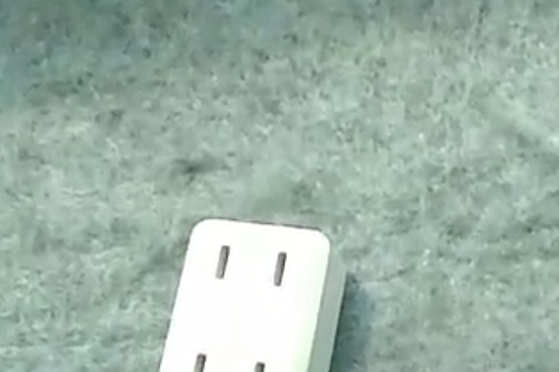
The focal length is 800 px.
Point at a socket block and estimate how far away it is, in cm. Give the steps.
Location: (241, 340)
Edges: (167, 332), (330, 361)
Span in the image = √((330 − 167)² + (361 − 332)²) = 166 px
True span ≈ 3.3 cm
Distance = focal length × true span ÷ span in the image = 800 × 3.3 ÷ 166 = 15.9 cm
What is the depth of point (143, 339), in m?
0.18
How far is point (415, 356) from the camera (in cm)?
17.2
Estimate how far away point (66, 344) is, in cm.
17.8
